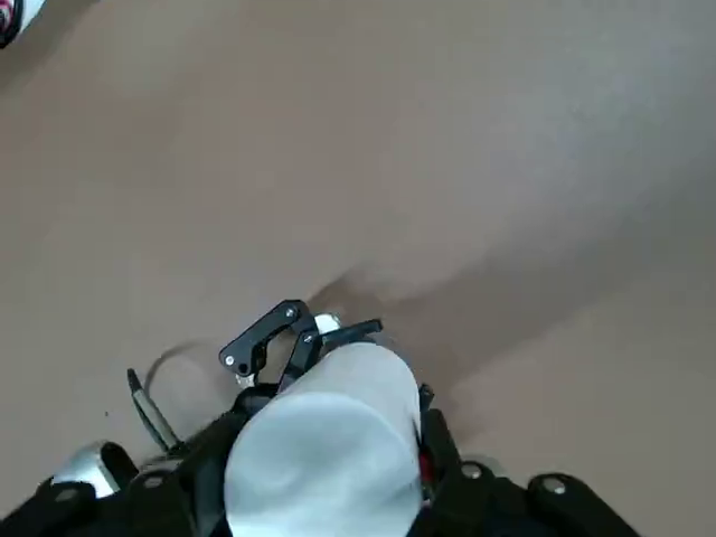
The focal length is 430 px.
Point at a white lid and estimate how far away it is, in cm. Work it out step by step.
Location: (324, 435)
Edges: (236, 439), (417, 439)
Size in the image = 417 - 236 = 181 px
True size: about 5.0 cm
Depth = focal length * true size / size in the image = 430 * 5.0 / 181 = 11.9 cm
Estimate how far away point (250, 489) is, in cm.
11.7
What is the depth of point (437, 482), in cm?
10.8
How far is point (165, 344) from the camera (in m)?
0.327
